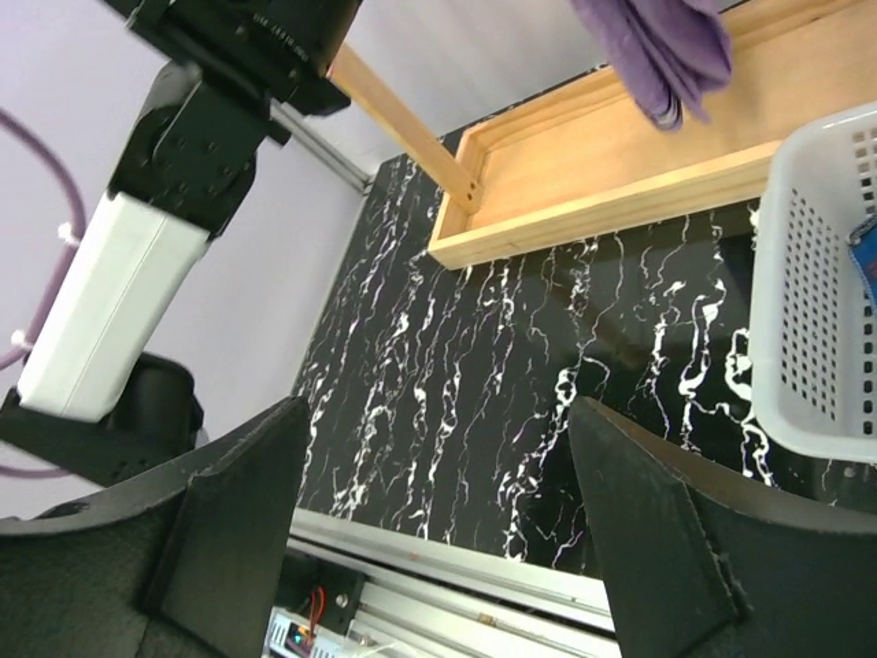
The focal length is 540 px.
1. L/R offset to the basket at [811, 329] from the tips? Report lengths in m. Answer in a sentence.
The left-right offset of the basket with respect to the end effector is 0.274 metres right.
2. Would a 0.2 metres advance of the TCP along its approach vector fall short of the basket? Write 1 for yes and 0 for no.
0
